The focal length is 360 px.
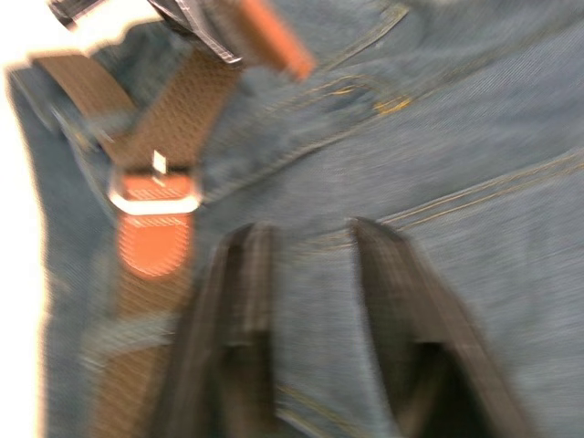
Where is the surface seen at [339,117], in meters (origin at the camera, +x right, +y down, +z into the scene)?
(0.028, -0.057, 0.207)

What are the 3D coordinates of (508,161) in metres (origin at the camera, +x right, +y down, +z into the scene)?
(0.104, -0.026, 0.169)

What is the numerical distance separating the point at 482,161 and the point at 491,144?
0.01m

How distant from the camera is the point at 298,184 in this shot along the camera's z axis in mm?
183

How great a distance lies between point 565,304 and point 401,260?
0.357 feet

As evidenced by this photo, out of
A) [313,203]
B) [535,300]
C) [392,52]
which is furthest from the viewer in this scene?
[392,52]

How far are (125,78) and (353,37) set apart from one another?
0.508 feet

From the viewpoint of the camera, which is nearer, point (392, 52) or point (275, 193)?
point (275, 193)

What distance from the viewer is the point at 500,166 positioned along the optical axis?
16.9cm

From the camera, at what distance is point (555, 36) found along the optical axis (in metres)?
0.20

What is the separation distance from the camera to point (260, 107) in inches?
8.12

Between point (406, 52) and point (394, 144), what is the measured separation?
0.287ft

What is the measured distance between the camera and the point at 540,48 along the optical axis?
0.20 metres

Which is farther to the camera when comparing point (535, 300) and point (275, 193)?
point (275, 193)

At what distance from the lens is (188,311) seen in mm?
64

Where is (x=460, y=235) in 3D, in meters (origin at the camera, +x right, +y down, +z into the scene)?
(0.075, 0.009, 0.158)

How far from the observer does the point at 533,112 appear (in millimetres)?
177

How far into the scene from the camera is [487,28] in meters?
0.23

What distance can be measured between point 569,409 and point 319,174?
5.33 inches

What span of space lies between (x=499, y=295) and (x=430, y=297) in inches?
3.88

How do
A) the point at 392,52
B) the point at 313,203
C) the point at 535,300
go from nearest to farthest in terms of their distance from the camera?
the point at 535,300 → the point at 313,203 → the point at 392,52

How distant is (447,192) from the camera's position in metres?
0.17

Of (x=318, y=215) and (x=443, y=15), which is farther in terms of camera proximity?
(x=443, y=15)
